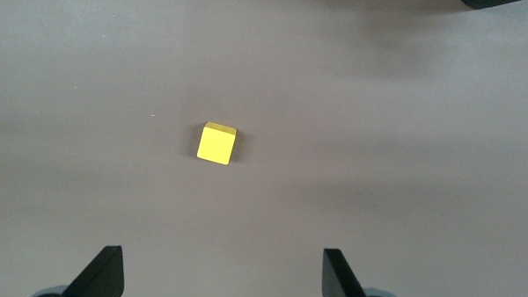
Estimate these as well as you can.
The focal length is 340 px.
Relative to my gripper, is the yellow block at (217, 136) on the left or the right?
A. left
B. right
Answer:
A. left
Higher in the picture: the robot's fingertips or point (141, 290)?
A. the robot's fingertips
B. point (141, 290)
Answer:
A. the robot's fingertips
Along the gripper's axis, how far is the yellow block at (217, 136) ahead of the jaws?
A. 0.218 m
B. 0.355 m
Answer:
B. 0.355 m
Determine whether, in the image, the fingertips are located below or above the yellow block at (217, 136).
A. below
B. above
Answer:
A. below
